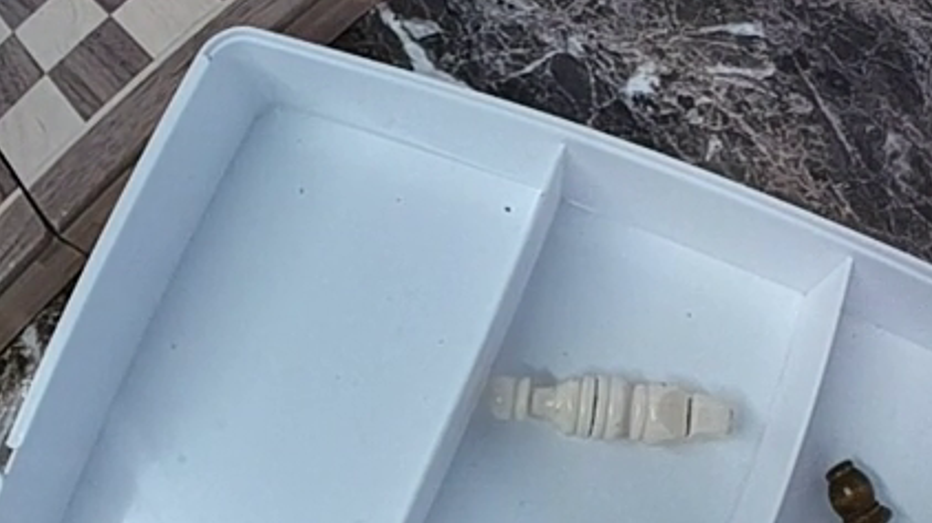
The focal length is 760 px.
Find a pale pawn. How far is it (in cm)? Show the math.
Location: (595, 404)
Opposite edges: (608, 437), (613, 375)
Size in pixels = √((613 − 608)² + (437 − 375)²) = 62 px
True size ≈ 1.6 cm
Depth = focal length × true size ÷ size in pixels = 760 × 1.6 ÷ 62 = 19.6 cm
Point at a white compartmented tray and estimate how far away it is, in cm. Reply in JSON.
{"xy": [261, 477], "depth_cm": 20.9}
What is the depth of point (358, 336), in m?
0.21
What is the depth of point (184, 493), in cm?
21.1
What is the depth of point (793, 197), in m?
0.21
